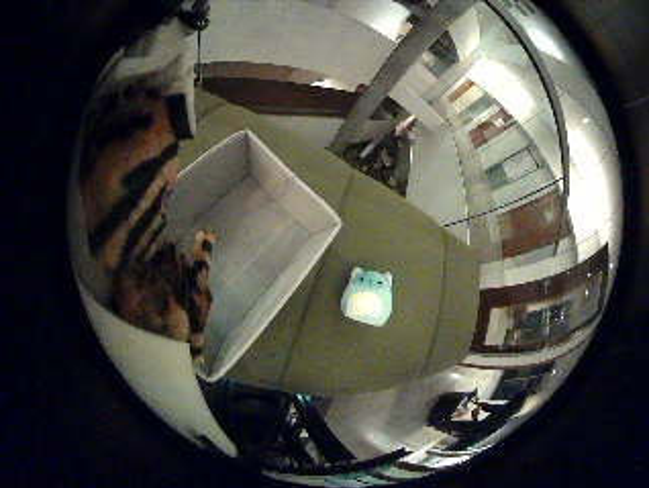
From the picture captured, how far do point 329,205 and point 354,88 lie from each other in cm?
525.3

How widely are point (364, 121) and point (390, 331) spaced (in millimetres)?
4844

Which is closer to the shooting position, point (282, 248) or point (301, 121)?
point (282, 248)

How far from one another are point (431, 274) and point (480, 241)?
1999 mm

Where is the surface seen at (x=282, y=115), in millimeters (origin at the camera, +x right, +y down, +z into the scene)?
(-1087, -2891, 2755)

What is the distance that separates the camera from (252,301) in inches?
12.83

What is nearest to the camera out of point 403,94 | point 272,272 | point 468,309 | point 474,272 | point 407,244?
point 272,272

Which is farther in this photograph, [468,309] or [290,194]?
[468,309]

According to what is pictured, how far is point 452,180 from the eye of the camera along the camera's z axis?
7.356 feet

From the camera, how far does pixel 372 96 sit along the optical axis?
267.2 cm

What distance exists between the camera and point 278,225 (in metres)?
0.362

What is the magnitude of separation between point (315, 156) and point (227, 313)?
1.622 ft

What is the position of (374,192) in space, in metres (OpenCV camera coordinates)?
(0.177, -0.177, 0.507)

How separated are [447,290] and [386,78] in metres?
4.463

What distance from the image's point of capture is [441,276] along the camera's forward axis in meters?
0.571

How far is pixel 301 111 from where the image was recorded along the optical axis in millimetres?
2892

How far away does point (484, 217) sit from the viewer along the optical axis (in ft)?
5.041

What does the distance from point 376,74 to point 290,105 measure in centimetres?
235.4

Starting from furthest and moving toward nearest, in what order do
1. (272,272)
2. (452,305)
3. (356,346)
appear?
(452,305) > (356,346) > (272,272)

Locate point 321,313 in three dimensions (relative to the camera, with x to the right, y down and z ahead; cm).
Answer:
(-1.1, 17.8, 39.0)

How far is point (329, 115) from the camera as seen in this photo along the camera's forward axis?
10.967ft

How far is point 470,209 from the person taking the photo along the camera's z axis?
71.44 inches

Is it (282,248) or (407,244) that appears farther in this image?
(407,244)
